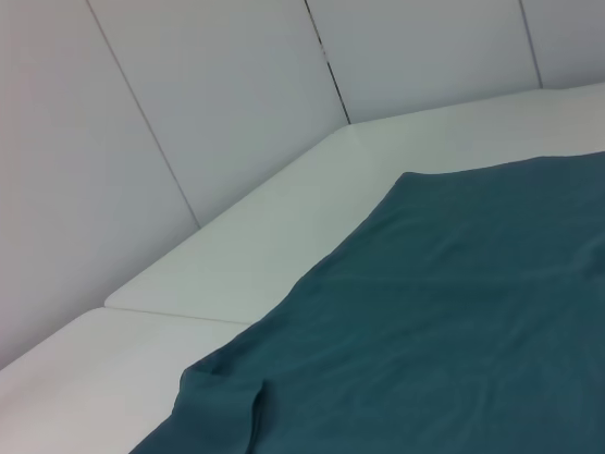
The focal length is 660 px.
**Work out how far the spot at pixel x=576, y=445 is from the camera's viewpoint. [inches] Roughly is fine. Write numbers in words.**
fourteen inches

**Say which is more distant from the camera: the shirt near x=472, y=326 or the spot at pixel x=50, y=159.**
the spot at pixel x=50, y=159

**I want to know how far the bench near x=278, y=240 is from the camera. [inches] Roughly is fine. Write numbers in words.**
thirty-four inches

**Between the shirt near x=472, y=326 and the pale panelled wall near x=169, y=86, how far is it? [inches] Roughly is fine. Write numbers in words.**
twenty-seven inches

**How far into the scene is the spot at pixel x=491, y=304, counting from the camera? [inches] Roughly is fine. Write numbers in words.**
twenty-one inches

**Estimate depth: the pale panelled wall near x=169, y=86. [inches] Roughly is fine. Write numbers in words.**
forty-one inches

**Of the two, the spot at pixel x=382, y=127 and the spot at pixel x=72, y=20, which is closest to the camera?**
the spot at pixel x=72, y=20

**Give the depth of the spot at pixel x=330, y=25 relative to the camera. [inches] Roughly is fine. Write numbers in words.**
forty-seven inches

